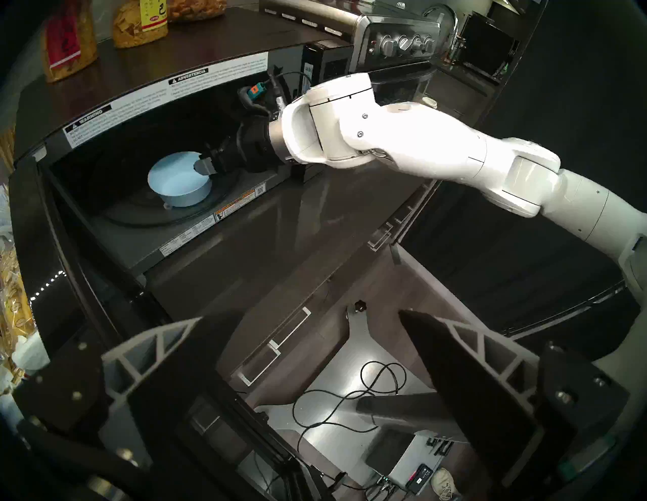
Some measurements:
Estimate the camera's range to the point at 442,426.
0.486 meters
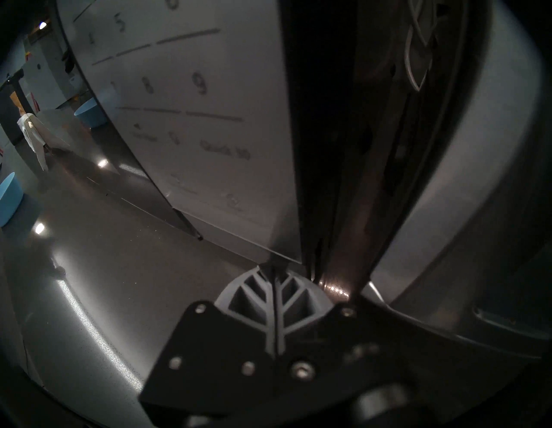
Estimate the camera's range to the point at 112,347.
0.126 meters
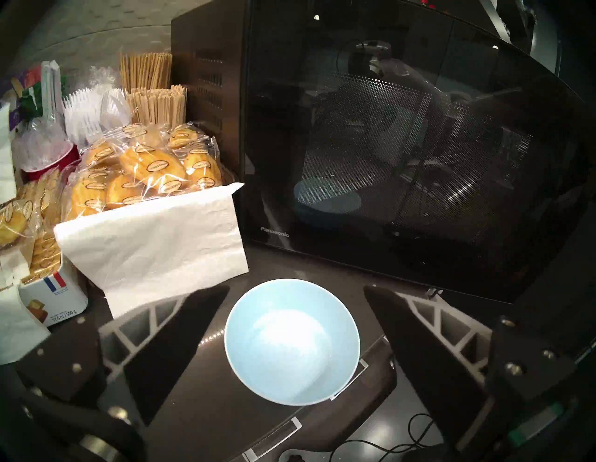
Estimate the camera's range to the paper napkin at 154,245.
0.213 meters
